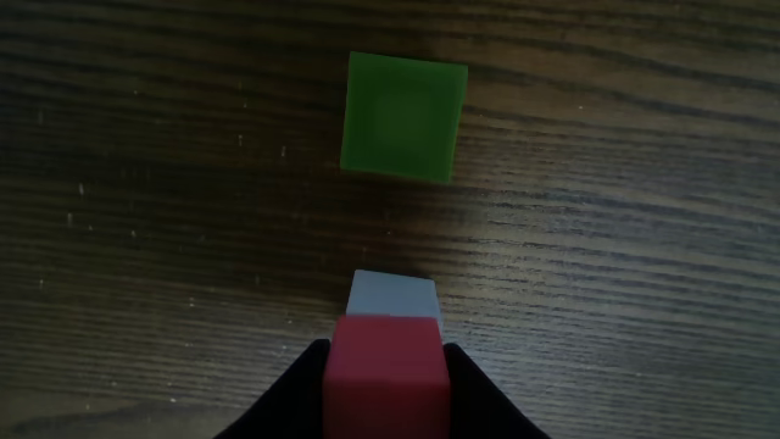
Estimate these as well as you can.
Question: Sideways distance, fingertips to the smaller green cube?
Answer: Right 4mm.

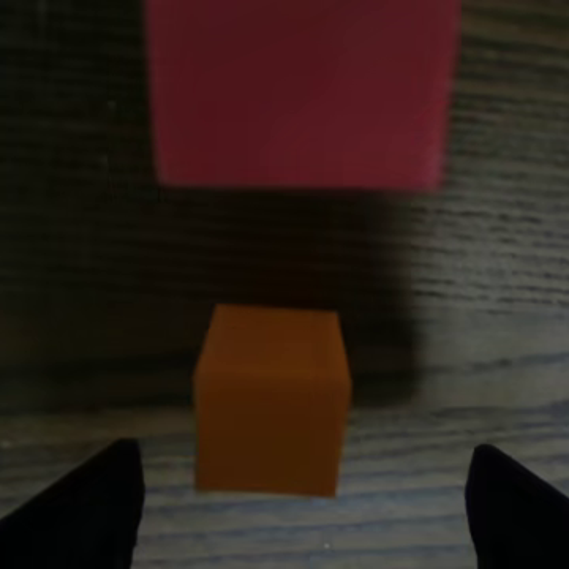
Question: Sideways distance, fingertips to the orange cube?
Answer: Left 4mm.

